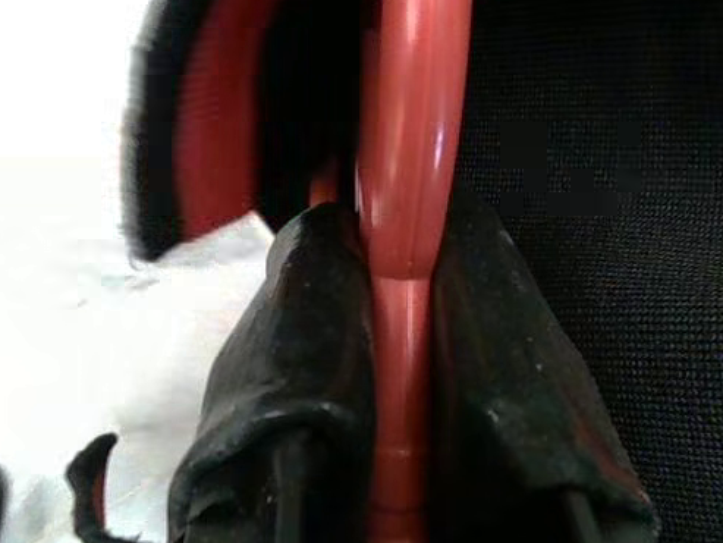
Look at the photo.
the spot at pixel (415, 305) depth (from camera): 7 cm
the spot at pixel (390, 144) z-depth: 6 cm
the spot at pixel (480, 313) depth: 6 cm
